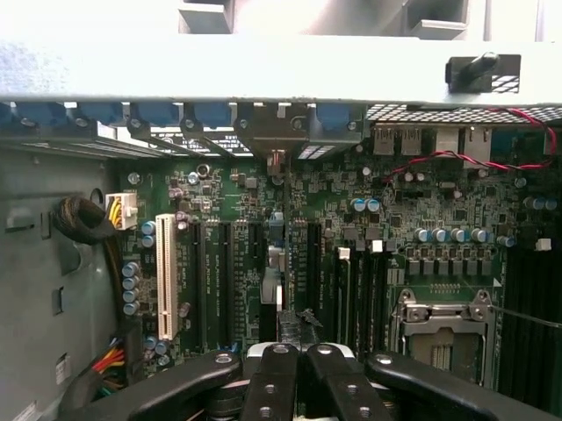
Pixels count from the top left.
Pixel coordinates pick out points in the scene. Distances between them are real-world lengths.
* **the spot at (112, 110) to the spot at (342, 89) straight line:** 3 in
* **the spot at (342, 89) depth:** 4 in
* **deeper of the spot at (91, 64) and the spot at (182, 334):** the spot at (182, 334)
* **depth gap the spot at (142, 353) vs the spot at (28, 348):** 3 in
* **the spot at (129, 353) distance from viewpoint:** 9 in
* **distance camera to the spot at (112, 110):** 5 in
